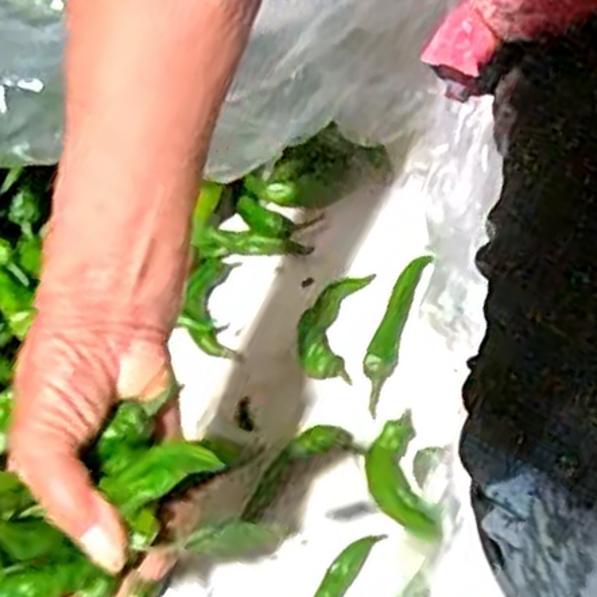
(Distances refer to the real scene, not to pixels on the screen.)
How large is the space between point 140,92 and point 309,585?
338 millimetres

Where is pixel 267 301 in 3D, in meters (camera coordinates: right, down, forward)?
(-0.021, 0.002, 0.728)

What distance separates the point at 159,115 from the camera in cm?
42.5

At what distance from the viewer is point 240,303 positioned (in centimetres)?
73.1

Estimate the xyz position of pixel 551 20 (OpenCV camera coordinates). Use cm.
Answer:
(8.5, -9.3, 32.4)

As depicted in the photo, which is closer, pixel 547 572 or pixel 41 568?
pixel 547 572

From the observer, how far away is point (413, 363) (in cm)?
66.6

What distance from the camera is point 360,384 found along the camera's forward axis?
67.1 cm

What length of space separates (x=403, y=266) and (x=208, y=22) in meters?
0.33

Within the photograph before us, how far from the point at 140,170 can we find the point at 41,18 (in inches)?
9.48

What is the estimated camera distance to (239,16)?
42.4cm

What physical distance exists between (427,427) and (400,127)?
0.759ft

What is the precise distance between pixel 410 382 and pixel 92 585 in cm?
29.2

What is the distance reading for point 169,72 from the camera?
1.376 ft

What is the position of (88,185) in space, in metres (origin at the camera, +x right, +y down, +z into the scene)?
(-0.088, -0.048, 0.430)

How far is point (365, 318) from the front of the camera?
70.1cm

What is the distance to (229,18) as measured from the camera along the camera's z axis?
421mm

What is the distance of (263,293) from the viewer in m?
0.73

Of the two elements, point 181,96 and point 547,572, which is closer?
point 547,572

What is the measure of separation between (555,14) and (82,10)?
0.20 metres
